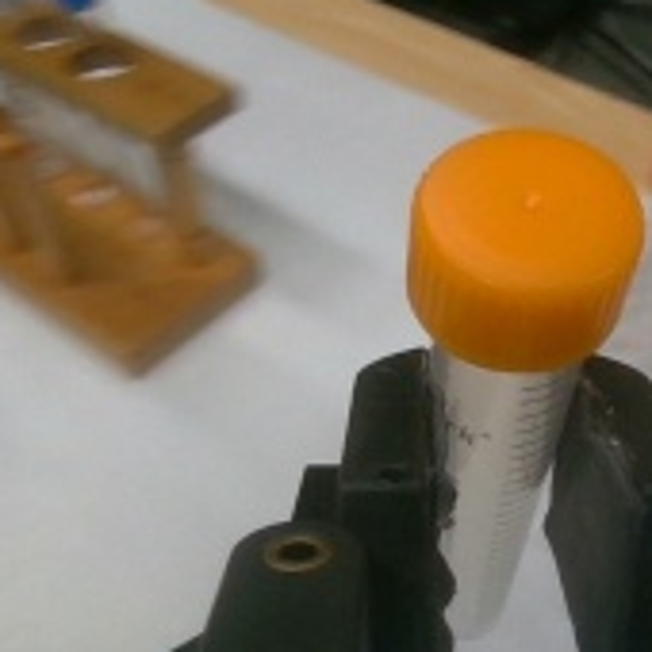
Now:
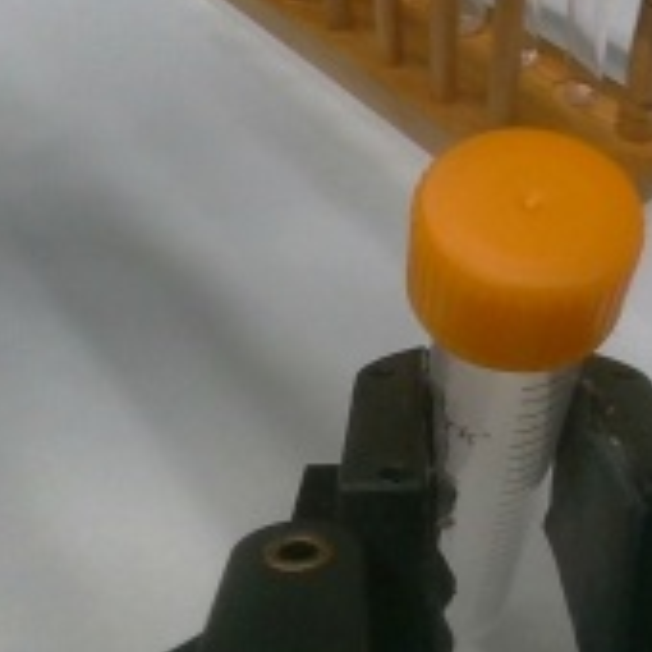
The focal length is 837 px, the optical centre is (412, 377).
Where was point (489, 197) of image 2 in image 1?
moved
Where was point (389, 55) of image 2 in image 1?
out of view
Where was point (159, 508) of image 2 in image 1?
out of view
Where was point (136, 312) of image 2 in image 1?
out of view
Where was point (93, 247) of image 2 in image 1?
out of view
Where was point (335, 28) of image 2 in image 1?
out of view
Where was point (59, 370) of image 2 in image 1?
out of view
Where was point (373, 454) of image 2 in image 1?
on the gripper
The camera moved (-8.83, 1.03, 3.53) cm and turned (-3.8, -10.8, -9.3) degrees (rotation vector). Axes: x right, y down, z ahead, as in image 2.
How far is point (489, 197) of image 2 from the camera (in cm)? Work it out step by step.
In image 1: it moved, so can't triangulate
Depth ≈ 6.6 cm
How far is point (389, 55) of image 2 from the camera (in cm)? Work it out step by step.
In image 1: out of view, so can't triangulate
Depth ≈ 30.6 cm
